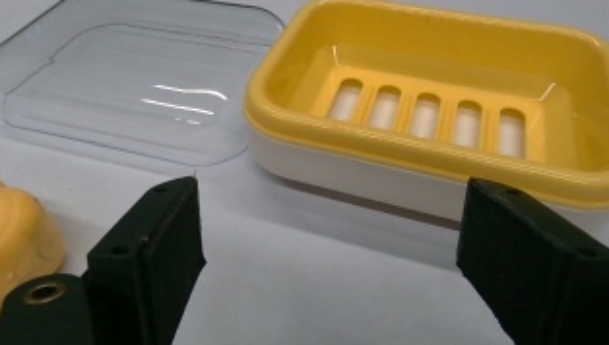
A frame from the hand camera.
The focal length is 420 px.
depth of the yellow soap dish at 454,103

18.7 cm

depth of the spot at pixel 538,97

18.5 cm

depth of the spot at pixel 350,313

13.2 cm

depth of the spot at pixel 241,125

19.1 cm

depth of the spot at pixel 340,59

20.3 cm

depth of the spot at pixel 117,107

20.1 cm

